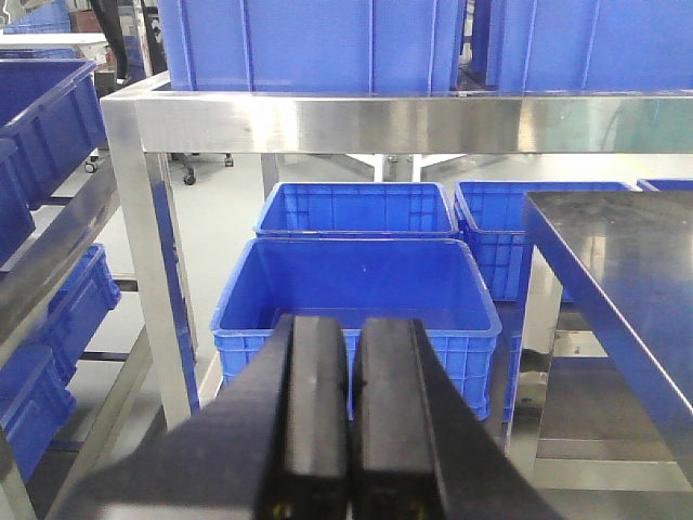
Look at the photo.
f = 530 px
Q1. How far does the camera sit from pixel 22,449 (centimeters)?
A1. Approx. 91.7 centimeters.

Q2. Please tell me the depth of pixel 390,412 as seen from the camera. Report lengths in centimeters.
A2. Approx. 8.3 centimeters.

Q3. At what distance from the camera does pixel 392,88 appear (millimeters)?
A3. Approx. 586 millimeters.

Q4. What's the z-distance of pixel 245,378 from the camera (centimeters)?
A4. Approx. 9.2 centimeters.

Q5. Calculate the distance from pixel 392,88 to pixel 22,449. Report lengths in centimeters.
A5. Approx. 85.2 centimeters.

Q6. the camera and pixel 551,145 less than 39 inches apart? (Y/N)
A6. Y.

